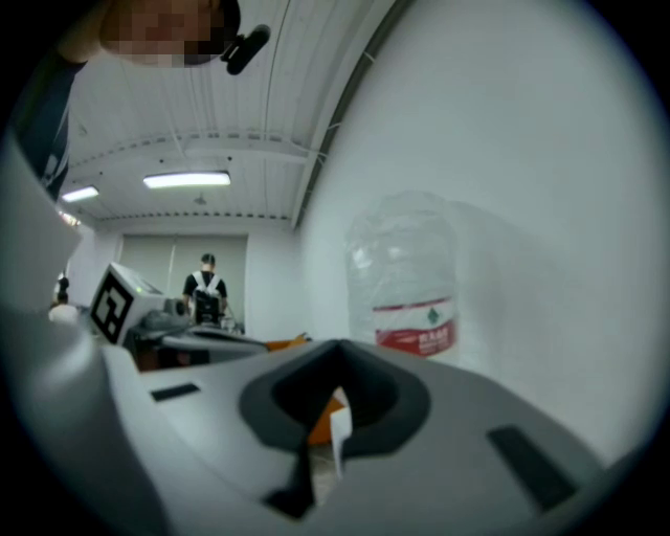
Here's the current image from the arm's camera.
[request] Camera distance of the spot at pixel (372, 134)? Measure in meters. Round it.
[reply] roughly 0.74m
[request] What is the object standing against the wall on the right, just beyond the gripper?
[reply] It is a large clear plastic bottle with a red and white label.
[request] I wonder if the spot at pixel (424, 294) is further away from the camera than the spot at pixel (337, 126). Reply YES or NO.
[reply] NO
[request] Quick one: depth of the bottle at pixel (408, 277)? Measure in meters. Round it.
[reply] roughly 0.26m
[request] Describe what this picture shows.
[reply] A fisheye view over a grey gripper shows a white room with a large clear plastic bottle by the wall, a person standing in the background, and part of another person at the upper left.
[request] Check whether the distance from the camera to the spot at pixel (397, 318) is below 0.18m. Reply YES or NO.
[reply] NO
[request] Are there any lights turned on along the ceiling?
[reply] Yes, there are.
